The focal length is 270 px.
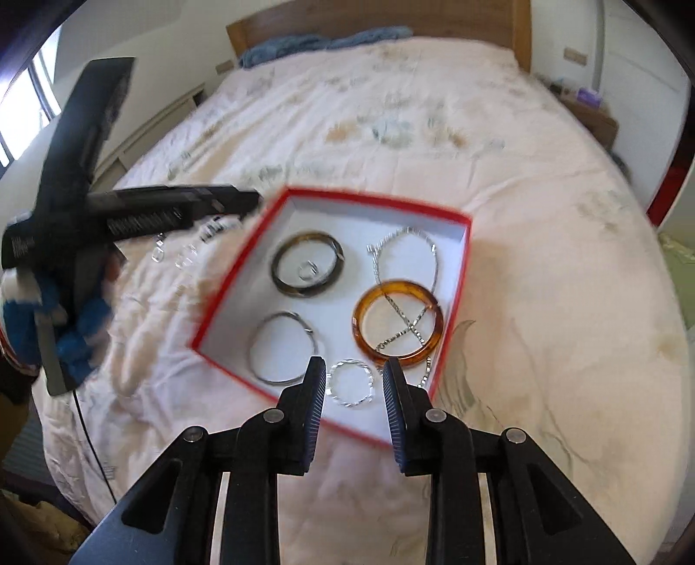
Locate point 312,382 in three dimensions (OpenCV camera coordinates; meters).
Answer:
(-0.017, 0.034, 0.102)

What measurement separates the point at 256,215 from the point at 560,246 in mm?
369

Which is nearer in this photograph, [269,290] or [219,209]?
[219,209]

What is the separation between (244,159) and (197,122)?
2.300 ft

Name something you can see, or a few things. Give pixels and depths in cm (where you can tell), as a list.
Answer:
- dark mottled bangle (307, 263)
- amber bangle (398, 320)
- cream bedspread (435, 144): 35.2 cm

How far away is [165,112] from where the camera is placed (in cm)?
121.9

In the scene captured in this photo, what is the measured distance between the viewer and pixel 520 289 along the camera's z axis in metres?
0.207

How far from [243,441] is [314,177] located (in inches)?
13.81

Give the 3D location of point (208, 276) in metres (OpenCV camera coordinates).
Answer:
(-0.179, -0.024, 0.296)

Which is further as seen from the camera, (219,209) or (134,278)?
(134,278)

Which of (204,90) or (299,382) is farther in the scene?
(204,90)

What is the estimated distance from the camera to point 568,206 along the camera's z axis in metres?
0.237

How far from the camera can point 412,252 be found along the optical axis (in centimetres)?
25.7

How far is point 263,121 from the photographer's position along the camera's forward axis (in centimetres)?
52.9

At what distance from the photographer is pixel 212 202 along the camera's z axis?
0.141m

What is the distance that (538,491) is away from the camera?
0.045 metres

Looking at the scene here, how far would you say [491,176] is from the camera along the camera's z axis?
285 mm

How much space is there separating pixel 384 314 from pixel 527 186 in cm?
24.9
